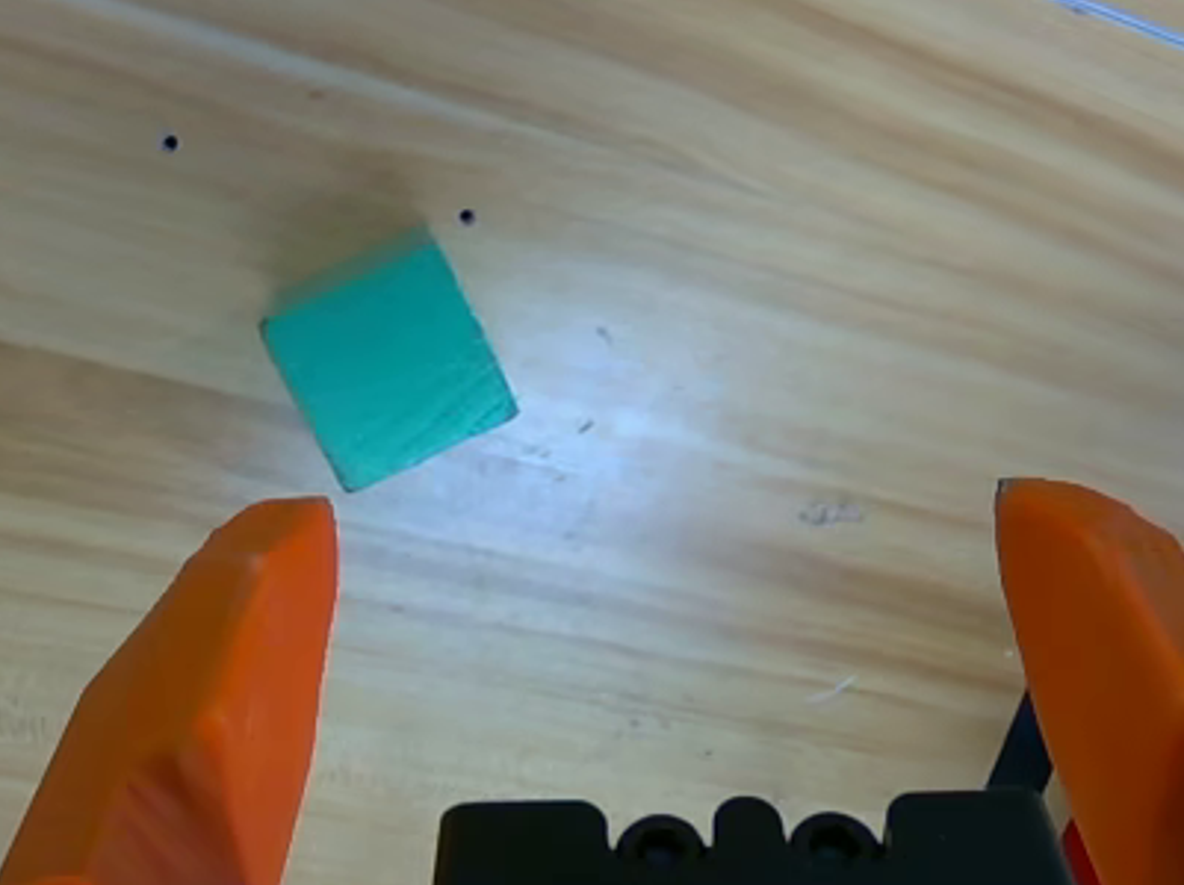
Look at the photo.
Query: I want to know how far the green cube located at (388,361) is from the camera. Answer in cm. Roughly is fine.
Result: about 24cm
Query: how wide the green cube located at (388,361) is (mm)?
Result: about 41mm
